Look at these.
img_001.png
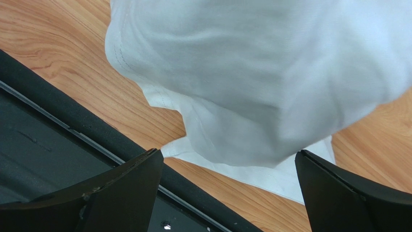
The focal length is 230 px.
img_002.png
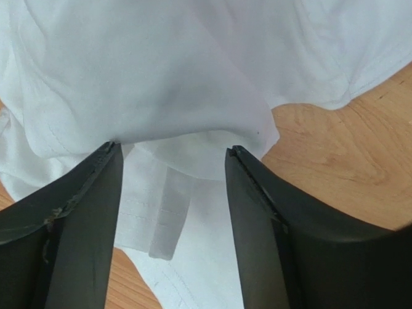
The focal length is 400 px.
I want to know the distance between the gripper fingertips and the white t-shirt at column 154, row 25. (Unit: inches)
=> Approximately 1.9 in.
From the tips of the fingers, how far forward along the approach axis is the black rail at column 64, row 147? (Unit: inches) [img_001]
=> Approximately 1.1 in.
